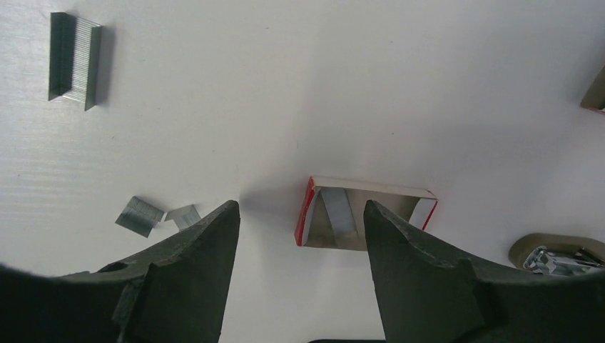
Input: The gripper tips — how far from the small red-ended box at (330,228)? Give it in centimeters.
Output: It measures 3 centimeters.
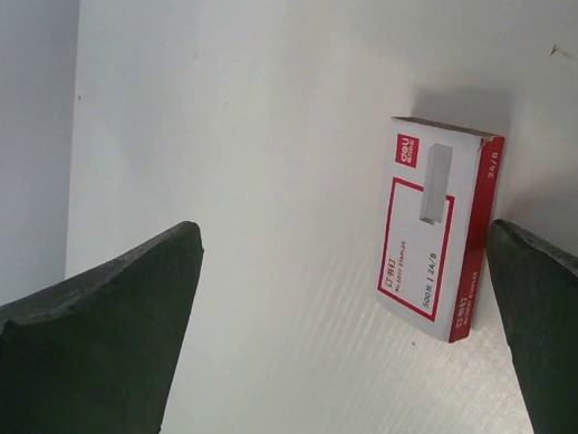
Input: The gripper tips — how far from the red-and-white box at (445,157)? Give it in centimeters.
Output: It measures 4 centimeters.
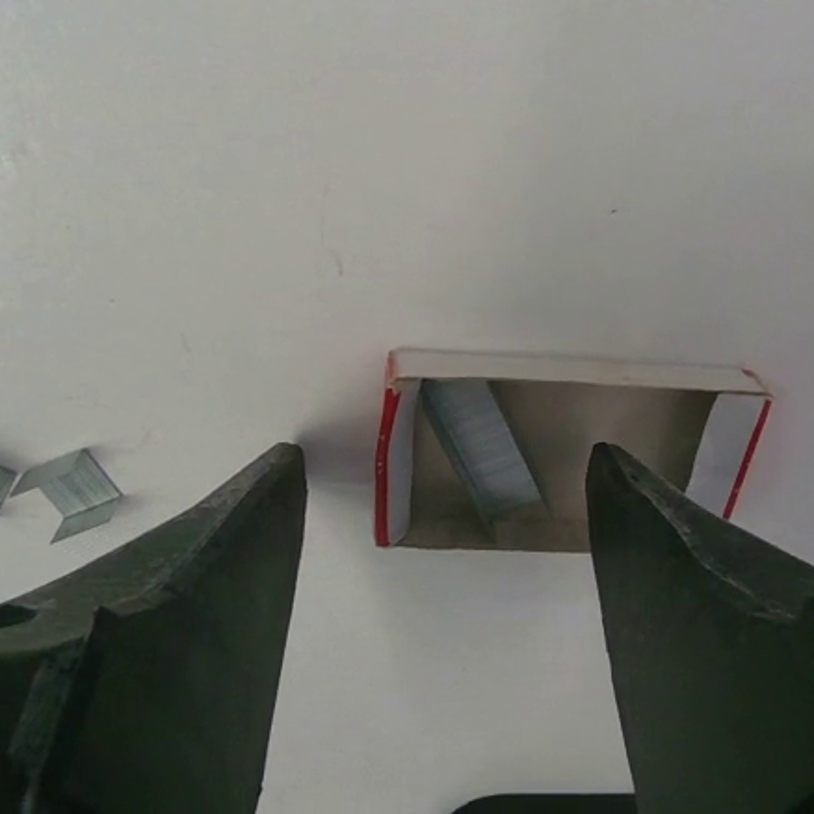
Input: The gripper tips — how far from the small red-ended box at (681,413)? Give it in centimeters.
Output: It measures 5 centimeters.
